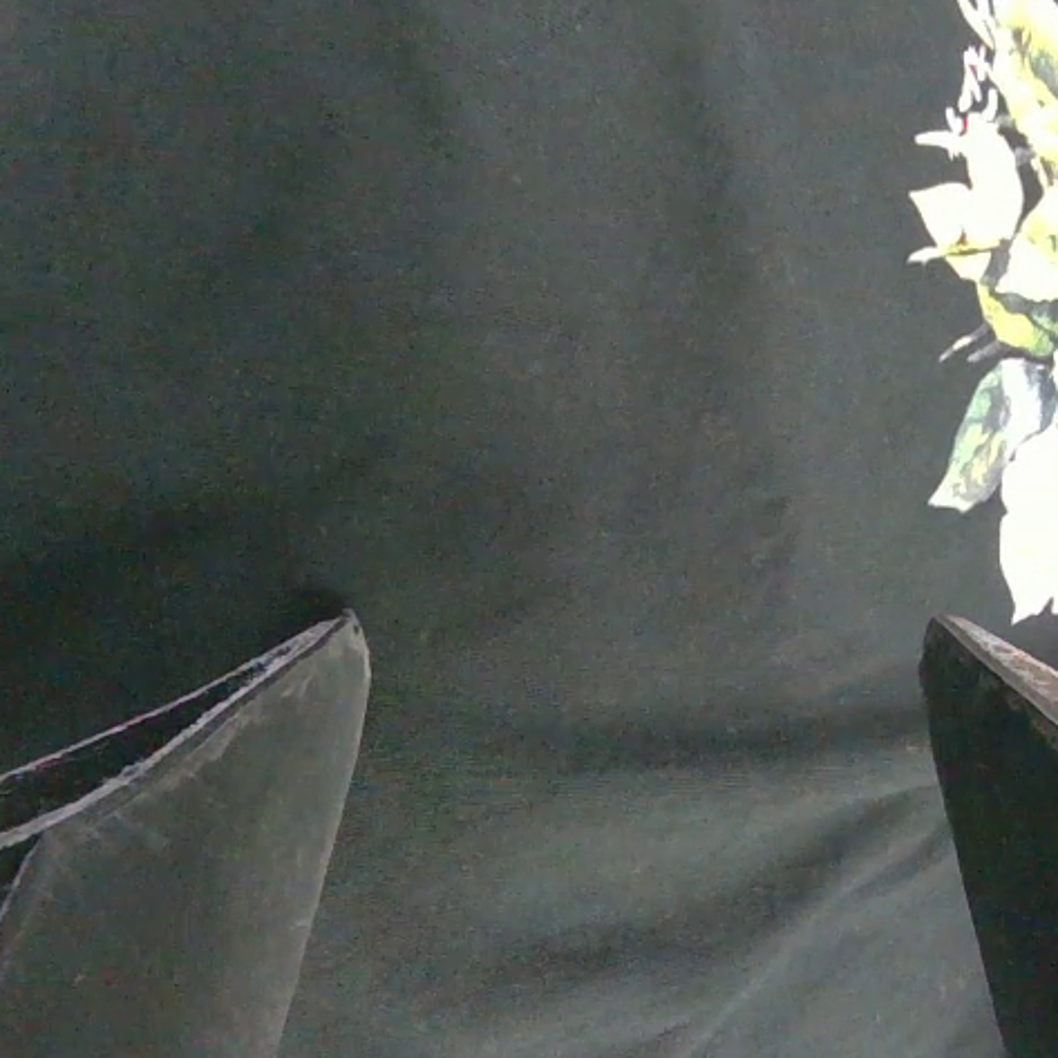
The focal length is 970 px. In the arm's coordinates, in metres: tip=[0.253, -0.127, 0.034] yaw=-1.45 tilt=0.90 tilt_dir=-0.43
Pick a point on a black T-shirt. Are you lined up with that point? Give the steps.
Black T-shirt: pixel (258, 307)
Where the gripper would land if lowered vertically: (562, 612)
Error right in the image: about -0.047 m
Error up in the image: about 0.051 m
Image right, in the arm's axes = (cos(yaw), sin(yaw)) = (cos(-1.45), sin(-1.45)) = (0.121, -0.993)
Image up, in the arm's axes = (-sin(yaw), cos(yaw)) = (0.993, 0.121)
Move = error right * image right + error up * image up = -0.047 * (0.121, -0.993) + 0.051 * (0.993, 0.121) = (0.045, 0.053) m
Target = tip + move = (0.253, -0.127) + (0.045, 0.053) = (0.298, -0.074) m
Distance to move = sqrt(0.045^2 + 0.053^2) = 0.070 m
Lined up (within 0.02 m)? 0.070 >= 0.02, so no
